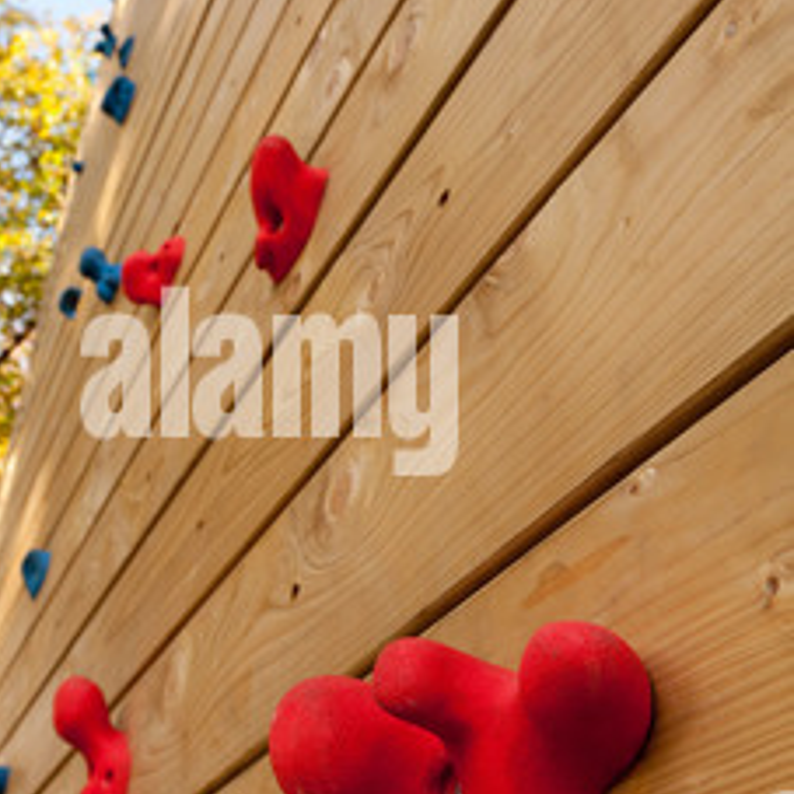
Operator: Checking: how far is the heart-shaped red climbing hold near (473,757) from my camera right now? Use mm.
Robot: 516
